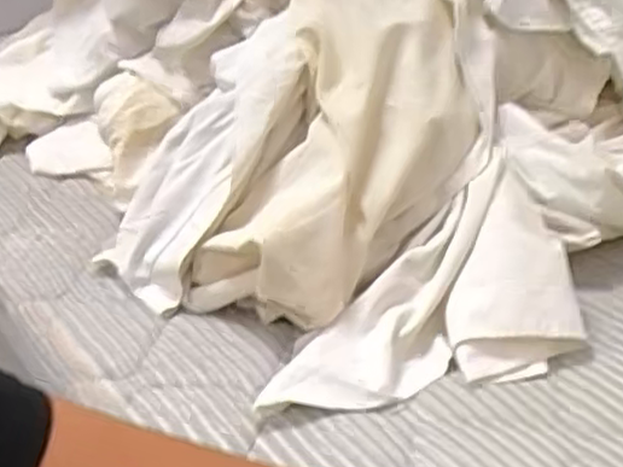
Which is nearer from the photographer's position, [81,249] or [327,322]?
[327,322]

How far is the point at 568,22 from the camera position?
90.2 cm

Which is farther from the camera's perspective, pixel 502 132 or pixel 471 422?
pixel 502 132

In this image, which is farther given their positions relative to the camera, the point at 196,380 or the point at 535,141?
the point at 535,141

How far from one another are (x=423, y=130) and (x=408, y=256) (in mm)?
111

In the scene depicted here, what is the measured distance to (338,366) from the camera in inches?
23.92

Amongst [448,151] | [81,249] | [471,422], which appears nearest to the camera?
[471,422]

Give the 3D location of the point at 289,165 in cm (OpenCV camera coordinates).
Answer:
(-1.9, -5.8, 68.7)

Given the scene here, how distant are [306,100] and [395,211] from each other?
0.437 ft

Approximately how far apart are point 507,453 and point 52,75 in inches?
30.06

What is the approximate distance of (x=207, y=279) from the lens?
689 millimetres

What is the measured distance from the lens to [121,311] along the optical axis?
27.41 inches

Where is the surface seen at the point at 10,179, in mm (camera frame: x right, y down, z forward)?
(-367, -66, 959)

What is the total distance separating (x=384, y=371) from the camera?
60.9cm

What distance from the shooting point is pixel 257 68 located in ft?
2.459

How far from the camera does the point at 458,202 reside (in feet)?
2.319

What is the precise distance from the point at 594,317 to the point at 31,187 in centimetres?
64.2

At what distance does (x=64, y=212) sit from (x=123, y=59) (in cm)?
19.5

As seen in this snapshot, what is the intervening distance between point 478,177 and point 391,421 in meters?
0.248

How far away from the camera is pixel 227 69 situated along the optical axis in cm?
77.5

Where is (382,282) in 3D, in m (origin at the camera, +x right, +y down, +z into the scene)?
(0.059, 0.041, 0.673)

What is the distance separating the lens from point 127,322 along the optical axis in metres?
0.681

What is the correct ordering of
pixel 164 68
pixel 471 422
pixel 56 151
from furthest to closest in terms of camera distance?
pixel 56 151 > pixel 164 68 > pixel 471 422
